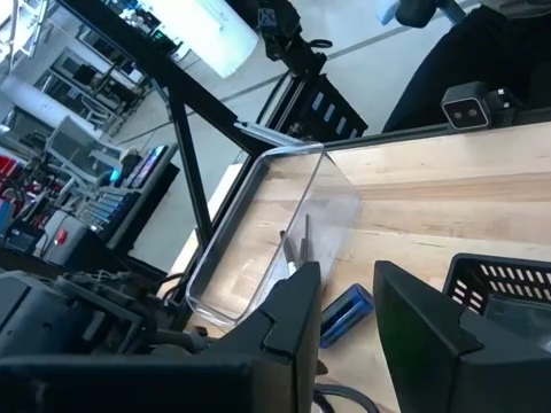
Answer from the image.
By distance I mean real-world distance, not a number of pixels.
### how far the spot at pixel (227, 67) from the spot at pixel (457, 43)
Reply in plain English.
As the crow flies, the spot at pixel (227, 67) to the spot at pixel (457, 43) is 403.9 cm.

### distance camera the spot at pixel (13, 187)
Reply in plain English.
In camera coordinates, the spot at pixel (13, 187) has a depth of 420.7 cm.

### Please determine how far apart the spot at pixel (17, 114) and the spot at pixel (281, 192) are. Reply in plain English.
A string stretched from the spot at pixel (17, 114) to the spot at pixel (281, 192) would measure 488.6 cm.

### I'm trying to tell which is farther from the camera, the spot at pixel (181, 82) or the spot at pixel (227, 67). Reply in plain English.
Depth comparison of the spot at pixel (181, 82) and the spot at pixel (227, 67): the farther is the spot at pixel (227, 67).

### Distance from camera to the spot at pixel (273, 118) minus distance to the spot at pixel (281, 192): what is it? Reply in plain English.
How much farther the spot at pixel (273, 118) is than the spot at pixel (281, 192) from the camera: 14.6 cm.

